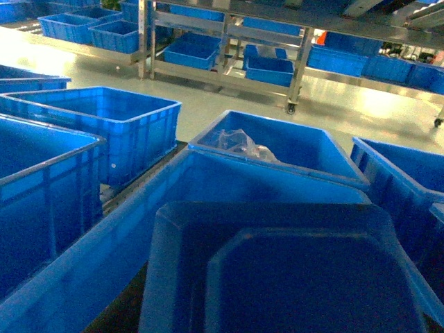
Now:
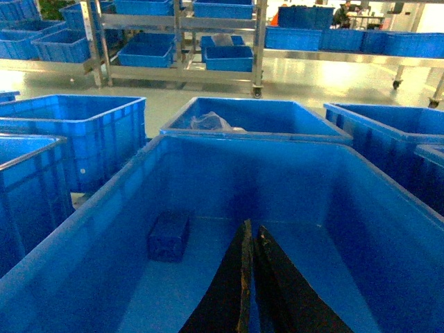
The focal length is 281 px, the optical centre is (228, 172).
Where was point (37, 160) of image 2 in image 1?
[78, 157]
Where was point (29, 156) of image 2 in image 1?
[73, 154]
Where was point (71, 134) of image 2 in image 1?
[110, 132]
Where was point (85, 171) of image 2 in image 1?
[115, 166]
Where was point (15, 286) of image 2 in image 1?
[51, 281]
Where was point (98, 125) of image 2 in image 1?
[134, 127]
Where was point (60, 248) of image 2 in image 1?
[87, 253]
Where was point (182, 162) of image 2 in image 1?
[204, 178]
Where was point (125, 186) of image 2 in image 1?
[148, 199]
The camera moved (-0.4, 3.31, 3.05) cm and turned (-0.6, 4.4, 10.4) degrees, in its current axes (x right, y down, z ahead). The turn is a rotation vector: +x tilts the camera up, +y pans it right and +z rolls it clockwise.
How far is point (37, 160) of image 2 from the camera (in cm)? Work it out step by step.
Same point in image 1: (78, 157)
Lens distortion: small
Corrected for the turn = (78, 157) rotated by (0.6, -4.4, -10.4) degrees = (49, 184)
Shift in y = 184 - 160 = 24 px
Pixels from centre = 184 - 172 = 12 px
Depth = (focal length * move down - pixels from centre * move ahead) / shift = (281 * 3.31 - 12 * 3.05) / 24 = (930.11 - 36.6) / 24 = 893.51 / 24 = 37.2 cm
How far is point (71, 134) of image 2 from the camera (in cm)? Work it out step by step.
Same point in image 1: (110, 132)
Lens distortion: small
Corrected for the turn = (110, 132) rotated by (0.6, -4.4, -10.4) degrees = (78, 152)
Shift in y = 152 - 134 = 18 px
Pixels from centre = 152 - 172 = -20 px
Depth = (focal length * move down - pixels from centre * move ahead) / shift = (281 * 3.31 - (-20) * 3.05) / 18 = (930.11 - (-61)) / 18 = 991.11 / 18 = 55.1 cm
